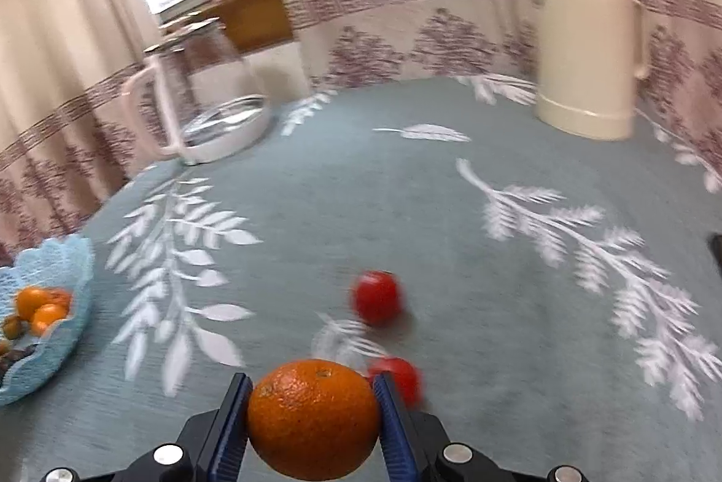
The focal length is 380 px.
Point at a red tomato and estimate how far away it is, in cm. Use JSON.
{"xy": [376, 294], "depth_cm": 20.4}
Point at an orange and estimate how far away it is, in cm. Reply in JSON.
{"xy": [314, 419], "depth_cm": 9.6}
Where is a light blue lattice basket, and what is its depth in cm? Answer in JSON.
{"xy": [58, 259], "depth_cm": 34.1}
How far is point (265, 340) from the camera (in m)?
0.23
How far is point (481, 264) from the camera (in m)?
0.22
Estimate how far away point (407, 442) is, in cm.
8.3
